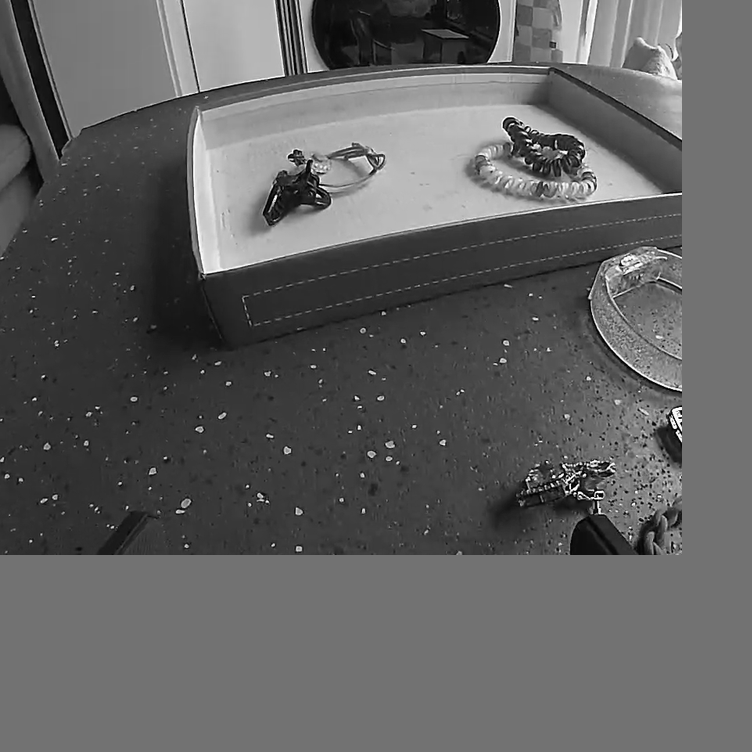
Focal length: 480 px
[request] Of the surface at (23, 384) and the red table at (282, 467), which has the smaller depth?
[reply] the red table at (282, 467)
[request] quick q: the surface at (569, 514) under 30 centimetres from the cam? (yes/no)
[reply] yes
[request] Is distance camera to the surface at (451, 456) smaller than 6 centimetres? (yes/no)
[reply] no
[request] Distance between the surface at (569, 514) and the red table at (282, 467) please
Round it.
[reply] 9 centimetres
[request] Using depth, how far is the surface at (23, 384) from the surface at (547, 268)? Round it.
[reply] 24 centimetres
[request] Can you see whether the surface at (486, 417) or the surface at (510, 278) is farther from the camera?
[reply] the surface at (510, 278)
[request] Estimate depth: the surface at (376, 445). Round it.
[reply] 15 centimetres
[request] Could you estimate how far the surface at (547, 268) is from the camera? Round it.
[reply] 20 centimetres
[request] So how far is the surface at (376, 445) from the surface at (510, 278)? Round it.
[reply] 10 centimetres
